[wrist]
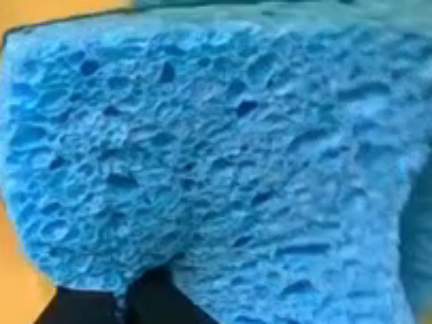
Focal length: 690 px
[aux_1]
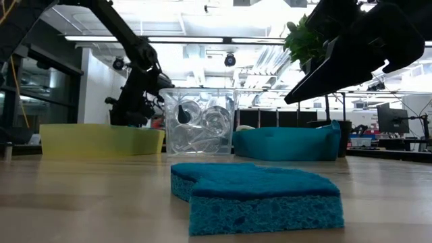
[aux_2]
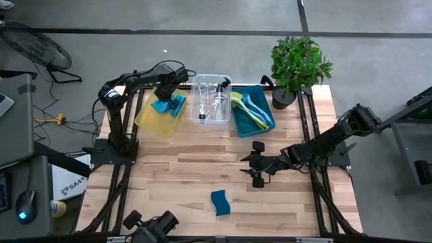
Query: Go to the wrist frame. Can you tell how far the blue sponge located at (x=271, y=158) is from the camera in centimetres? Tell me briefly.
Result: 10.1 centimetres.
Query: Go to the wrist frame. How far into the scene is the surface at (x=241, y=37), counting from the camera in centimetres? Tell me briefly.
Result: Roughly 9.2 centimetres from the viewpoint.
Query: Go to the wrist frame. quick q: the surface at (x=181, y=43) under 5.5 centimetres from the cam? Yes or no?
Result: no
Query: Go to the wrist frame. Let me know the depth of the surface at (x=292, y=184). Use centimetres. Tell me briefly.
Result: About 10.3 centimetres from the camera.
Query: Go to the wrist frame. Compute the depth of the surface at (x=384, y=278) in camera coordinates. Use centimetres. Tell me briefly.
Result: The depth is 11.0 centimetres.
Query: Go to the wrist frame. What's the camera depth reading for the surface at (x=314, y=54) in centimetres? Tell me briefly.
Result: Estimated at 9.6 centimetres.
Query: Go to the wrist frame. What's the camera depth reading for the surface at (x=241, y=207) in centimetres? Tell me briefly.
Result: Roughly 10.2 centimetres.
